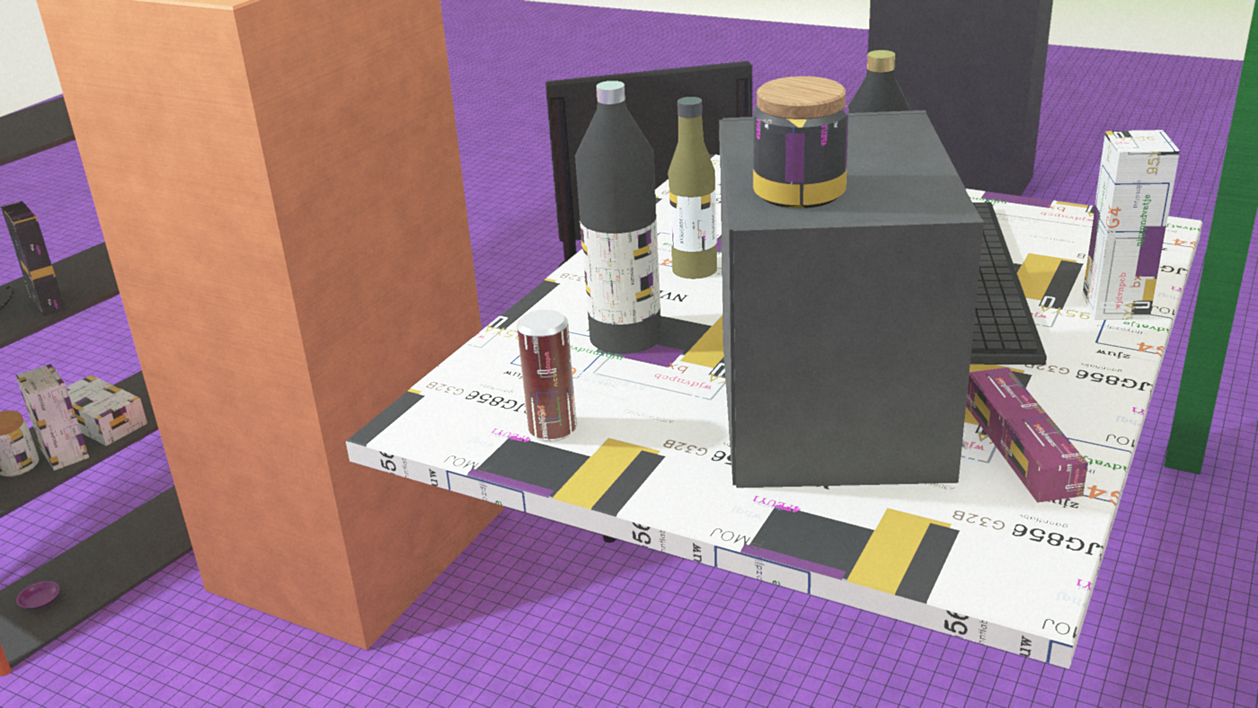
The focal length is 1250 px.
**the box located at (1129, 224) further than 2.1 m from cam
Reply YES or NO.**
NO.

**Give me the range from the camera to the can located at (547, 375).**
It's roughly 1.27 m from the lens.

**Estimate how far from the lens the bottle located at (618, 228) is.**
1.39 m.

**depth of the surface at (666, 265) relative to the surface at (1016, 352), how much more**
The gap is 0.27 m.

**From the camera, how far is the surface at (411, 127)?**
Its depth is about 2.14 m.

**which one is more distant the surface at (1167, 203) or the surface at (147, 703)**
My answer is the surface at (147, 703).

